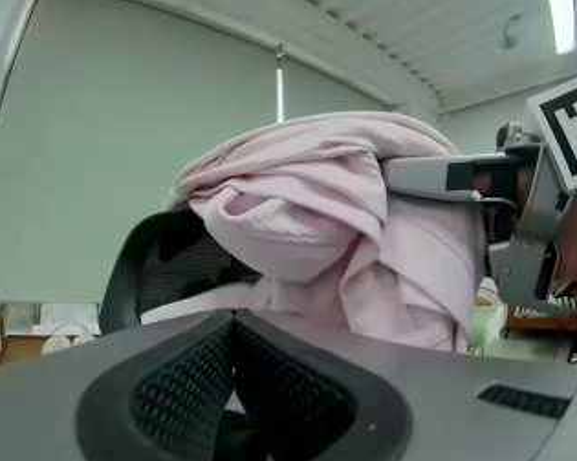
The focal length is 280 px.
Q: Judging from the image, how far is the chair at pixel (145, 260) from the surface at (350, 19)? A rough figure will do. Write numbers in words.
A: two hundred fifty-nine centimetres
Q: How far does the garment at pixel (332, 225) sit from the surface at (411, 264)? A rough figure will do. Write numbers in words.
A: seven centimetres
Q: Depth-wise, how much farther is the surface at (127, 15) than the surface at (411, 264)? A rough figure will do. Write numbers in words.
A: ninety-five centimetres
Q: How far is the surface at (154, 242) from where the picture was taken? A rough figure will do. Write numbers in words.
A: thirty-three centimetres
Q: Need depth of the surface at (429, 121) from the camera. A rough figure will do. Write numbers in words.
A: three hundred twenty-five centimetres
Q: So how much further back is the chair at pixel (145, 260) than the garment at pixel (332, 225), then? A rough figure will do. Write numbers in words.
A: fifteen centimetres
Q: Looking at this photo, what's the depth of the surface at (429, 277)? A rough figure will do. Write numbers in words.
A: nineteen centimetres
